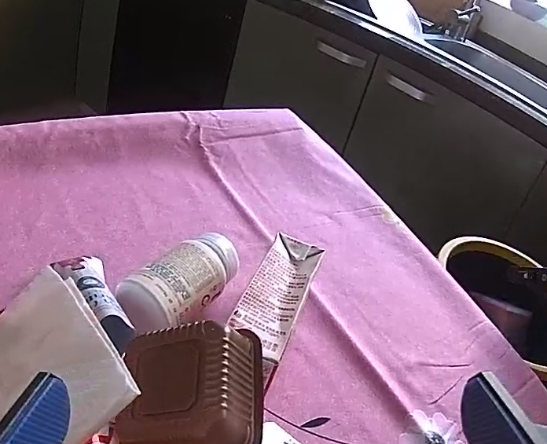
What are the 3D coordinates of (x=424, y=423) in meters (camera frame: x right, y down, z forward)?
(0.107, 0.141, 0.307)

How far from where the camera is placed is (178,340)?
22.0cm

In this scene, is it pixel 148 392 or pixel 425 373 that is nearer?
pixel 148 392

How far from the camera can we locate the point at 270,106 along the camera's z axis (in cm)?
122.4

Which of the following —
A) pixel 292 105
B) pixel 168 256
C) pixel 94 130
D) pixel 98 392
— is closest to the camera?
pixel 98 392

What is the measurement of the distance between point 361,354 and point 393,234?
0.574ft

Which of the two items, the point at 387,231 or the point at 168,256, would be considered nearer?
the point at 168,256

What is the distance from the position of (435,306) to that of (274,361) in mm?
215

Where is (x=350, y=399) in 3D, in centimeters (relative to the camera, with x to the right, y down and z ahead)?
(5.3, 12.1, 31.4)

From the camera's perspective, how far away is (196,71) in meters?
1.371

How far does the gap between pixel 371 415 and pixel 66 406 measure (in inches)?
9.81

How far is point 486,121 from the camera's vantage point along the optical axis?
2.804 ft

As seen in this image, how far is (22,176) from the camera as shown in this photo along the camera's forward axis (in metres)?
0.406

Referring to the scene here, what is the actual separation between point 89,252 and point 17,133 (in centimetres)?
16.9

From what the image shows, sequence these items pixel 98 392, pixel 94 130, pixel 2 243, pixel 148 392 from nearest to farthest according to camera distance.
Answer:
pixel 98 392
pixel 148 392
pixel 2 243
pixel 94 130

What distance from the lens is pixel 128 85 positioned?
1627mm

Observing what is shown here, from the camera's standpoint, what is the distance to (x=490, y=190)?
2.920ft

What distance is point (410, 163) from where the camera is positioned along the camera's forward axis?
3.285ft

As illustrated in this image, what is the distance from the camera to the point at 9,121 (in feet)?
5.667

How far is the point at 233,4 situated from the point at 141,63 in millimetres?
487

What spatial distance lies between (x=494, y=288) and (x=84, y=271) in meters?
0.566

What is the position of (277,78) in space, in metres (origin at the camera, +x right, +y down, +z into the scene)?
(0.010, -0.362, 1.181)

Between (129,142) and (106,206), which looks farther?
(129,142)
